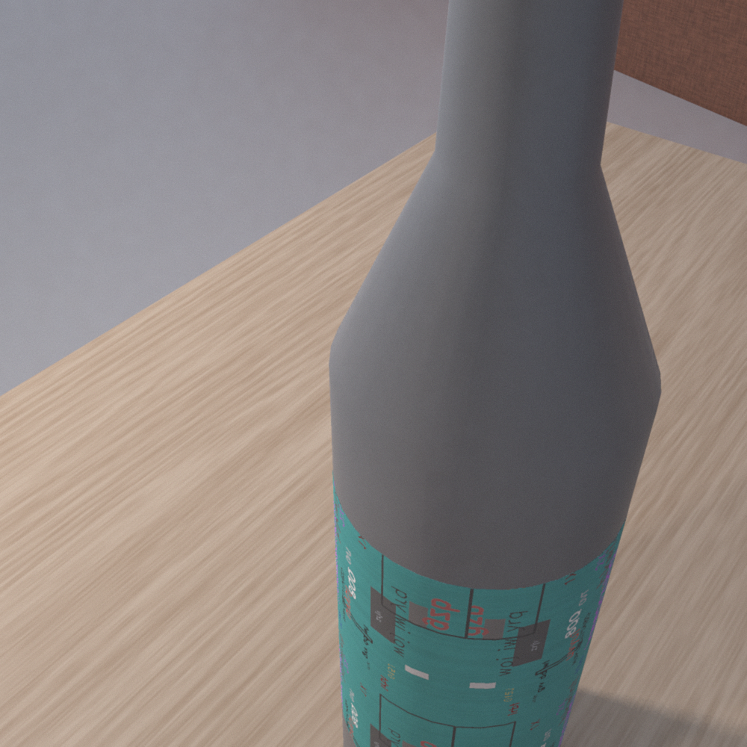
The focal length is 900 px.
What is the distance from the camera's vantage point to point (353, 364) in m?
0.193

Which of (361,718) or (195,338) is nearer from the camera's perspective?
(361,718)

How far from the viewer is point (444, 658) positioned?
223mm

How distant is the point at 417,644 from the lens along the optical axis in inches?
8.79

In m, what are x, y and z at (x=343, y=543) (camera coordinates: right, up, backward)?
(-0.007, -0.043, -0.228)

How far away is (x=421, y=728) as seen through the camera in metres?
0.249

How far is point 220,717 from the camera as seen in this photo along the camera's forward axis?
0.338 metres

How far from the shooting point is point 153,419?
46.1cm

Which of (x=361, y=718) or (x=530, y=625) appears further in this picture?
(x=361, y=718)

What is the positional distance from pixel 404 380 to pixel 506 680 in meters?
0.095

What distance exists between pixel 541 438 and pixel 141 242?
7.404 ft

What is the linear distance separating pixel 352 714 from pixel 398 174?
456 millimetres

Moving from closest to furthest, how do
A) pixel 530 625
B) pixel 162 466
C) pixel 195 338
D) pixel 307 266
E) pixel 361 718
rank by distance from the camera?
pixel 530 625, pixel 361 718, pixel 162 466, pixel 195 338, pixel 307 266

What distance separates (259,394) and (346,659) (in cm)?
23.0

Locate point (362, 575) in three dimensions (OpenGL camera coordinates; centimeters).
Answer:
(-0.3, -5.0, -22.3)

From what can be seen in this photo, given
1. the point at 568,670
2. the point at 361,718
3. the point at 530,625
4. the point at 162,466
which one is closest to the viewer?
the point at 530,625

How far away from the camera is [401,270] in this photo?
0.179 metres

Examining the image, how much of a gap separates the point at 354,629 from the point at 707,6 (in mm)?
3005

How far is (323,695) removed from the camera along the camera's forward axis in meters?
0.345

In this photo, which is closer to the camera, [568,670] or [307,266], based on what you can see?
[568,670]

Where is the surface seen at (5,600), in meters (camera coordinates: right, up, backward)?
(-0.155, -0.096, -0.377)

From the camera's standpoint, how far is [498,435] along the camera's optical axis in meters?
0.176

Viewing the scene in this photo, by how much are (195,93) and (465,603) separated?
9.974 ft
